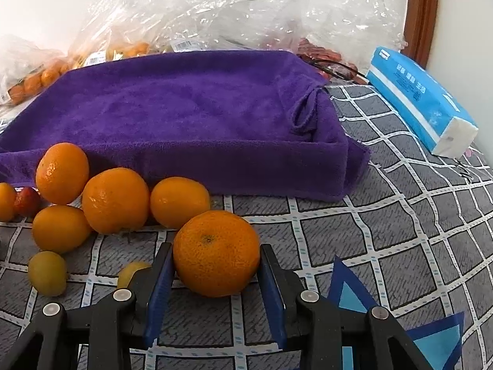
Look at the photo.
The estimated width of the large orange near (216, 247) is 4cm.
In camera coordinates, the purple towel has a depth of 21cm.
